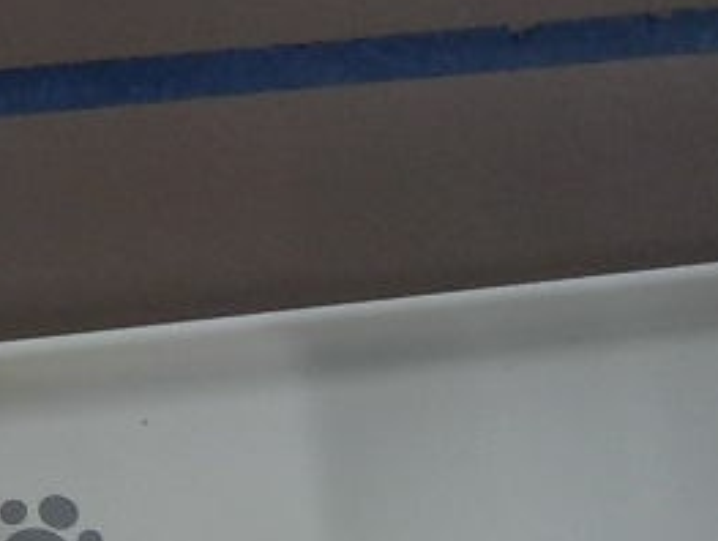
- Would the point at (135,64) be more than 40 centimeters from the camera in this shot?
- No
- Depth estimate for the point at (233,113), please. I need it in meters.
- I'd say 0.26 meters.
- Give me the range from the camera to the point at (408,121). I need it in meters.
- Roughly 0.27 meters.
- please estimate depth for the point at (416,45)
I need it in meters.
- That's 0.28 meters.
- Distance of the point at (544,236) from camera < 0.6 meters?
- Yes
